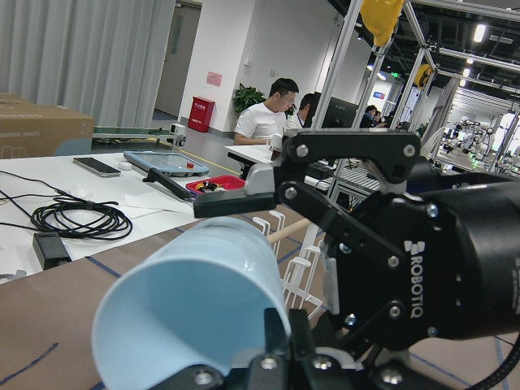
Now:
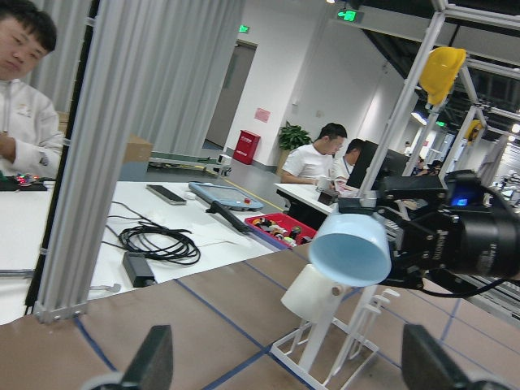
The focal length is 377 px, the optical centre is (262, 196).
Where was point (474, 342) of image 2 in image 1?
hidden
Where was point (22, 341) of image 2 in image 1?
out of view
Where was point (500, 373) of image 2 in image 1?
hidden
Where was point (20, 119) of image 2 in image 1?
out of view
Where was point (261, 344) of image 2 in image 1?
hidden
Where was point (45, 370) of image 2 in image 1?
out of view
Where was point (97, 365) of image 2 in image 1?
out of view
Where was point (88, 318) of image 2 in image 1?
out of view
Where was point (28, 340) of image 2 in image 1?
out of view
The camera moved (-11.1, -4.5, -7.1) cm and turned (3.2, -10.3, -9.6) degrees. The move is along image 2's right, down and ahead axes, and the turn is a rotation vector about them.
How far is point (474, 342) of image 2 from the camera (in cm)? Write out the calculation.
Match in image 1: hidden, so can't triangulate
Estimated depth ≈ 92.3 cm
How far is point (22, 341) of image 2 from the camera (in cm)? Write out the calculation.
Match in image 1: out of view, so can't triangulate
Estimated depth ≈ 45.3 cm
